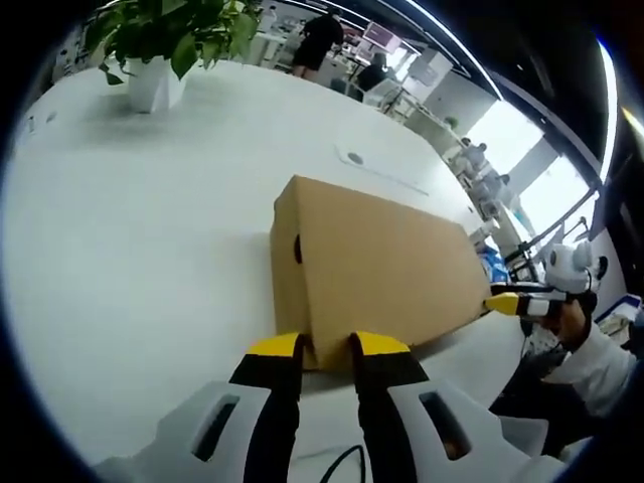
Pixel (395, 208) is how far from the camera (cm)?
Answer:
20.7 cm.
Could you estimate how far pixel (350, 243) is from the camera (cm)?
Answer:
15.6 cm.
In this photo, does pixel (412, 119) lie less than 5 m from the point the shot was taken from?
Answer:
Yes.
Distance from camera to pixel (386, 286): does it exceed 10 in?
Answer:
No.
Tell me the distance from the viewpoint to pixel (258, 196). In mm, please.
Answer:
267 mm.
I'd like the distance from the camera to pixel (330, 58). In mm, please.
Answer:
2008 mm.
